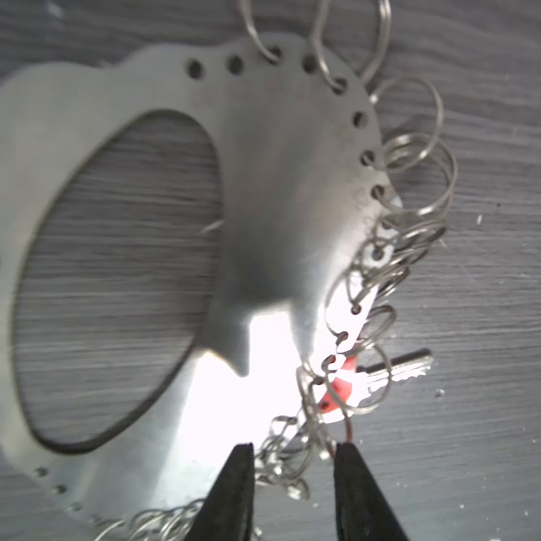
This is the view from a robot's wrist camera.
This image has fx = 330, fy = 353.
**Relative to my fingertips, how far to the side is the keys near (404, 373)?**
Right: 1.9 inches

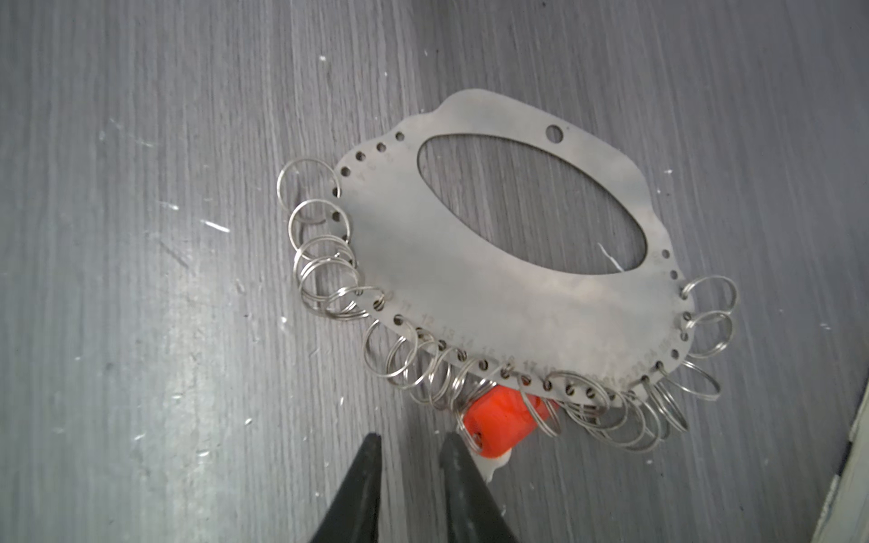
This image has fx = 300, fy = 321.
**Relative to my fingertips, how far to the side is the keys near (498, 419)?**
Right: 1.3 inches

